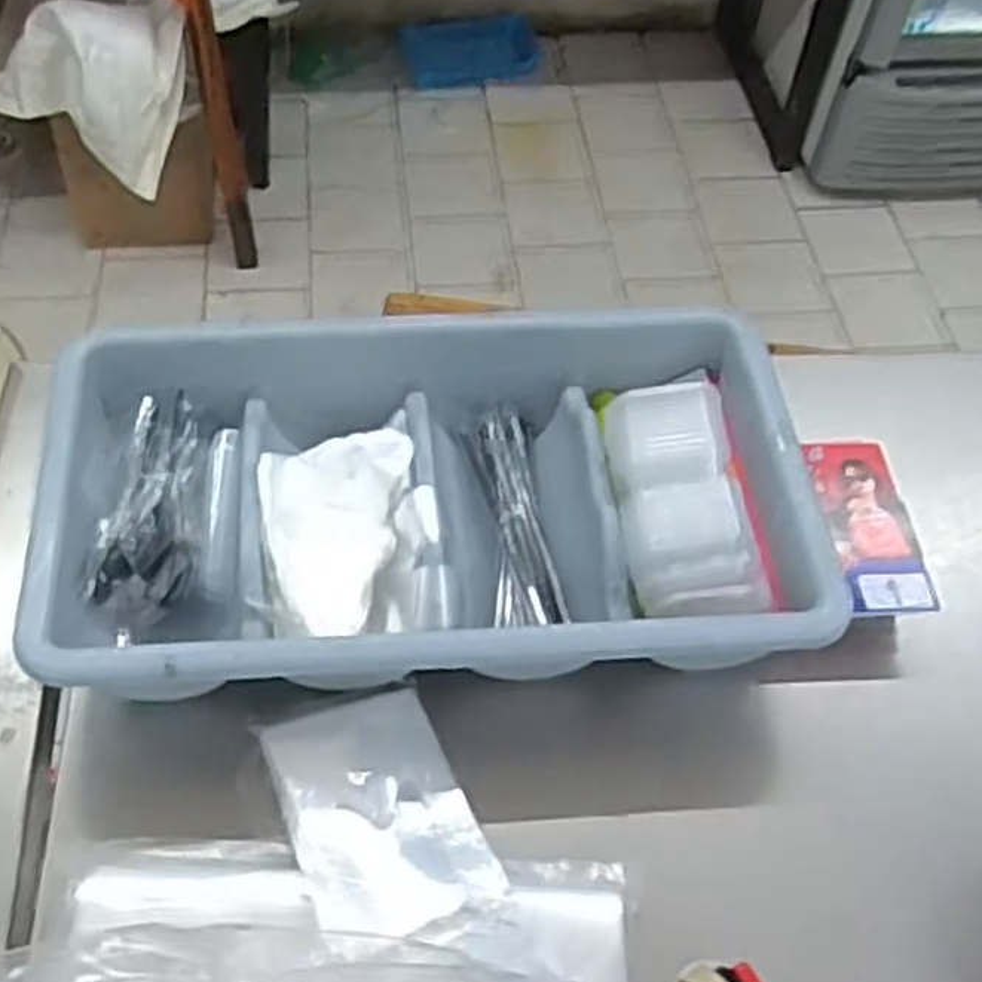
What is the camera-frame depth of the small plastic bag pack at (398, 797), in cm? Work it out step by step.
Edge pixels: (342, 702), (422, 929)
Actual size across the view: about 14.4 cm
Apparent size = sqrt((422 - 342)^2 + (929 - 702)^2) = 241 px
Focal length: about 1110 px
Distance = focal length * actual size / apparent size = 1110 * 14.4 / 241 = 66.3 cm
